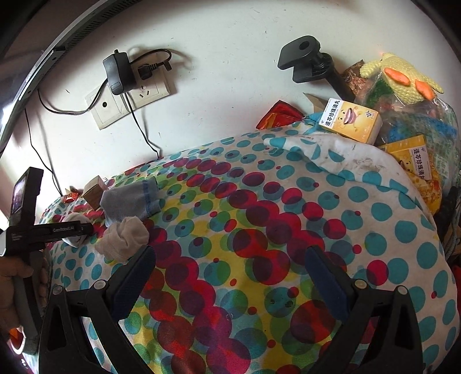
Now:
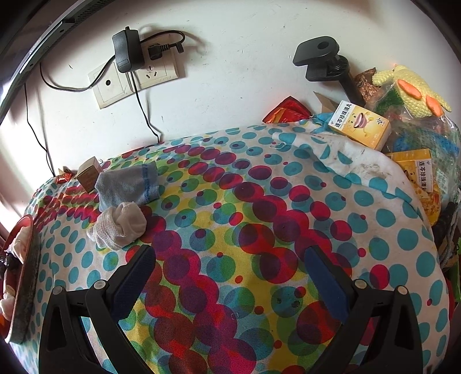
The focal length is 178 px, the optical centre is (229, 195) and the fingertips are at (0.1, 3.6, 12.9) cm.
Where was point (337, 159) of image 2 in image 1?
[329, 158]
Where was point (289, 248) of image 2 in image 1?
[281, 250]
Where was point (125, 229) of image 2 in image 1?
[128, 241]
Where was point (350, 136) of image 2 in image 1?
[341, 133]
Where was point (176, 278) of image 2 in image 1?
[176, 284]
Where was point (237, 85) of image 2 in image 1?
[227, 96]
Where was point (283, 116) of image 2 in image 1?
[276, 120]
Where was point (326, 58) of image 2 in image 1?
[309, 58]
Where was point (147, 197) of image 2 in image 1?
[148, 210]
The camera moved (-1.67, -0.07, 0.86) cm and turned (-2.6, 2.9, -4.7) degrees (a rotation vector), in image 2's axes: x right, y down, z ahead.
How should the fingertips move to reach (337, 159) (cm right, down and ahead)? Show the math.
In image 1: (329, 158)
Lens distortion: too large to triangulate
Depth by eye ≈ 18.5 cm
Right of the camera ≈ 13.2 cm
Down from the camera ≈ -4.3 cm
Offset = (right, down, depth) - fingertips = (13.2, -4.3, 18.5) - (0.1, 3.6, 12.9) = (13.1, -7.9, 5.6) cm
Between the fingers? no
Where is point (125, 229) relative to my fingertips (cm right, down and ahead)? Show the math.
In image 1: (128, 241)
Lens distortion: too large to triangulate
Depth by eye ≈ 15.0 cm
Right of the camera ≈ -10.3 cm
Down from the camera ≈ 3.3 cm
Offset = (right, down, depth) - fingertips = (-10.3, 3.3, 15.0) - (0.1, 3.6, 12.9) = (-10.4, -0.3, 2.1) cm
Between the fingers? no
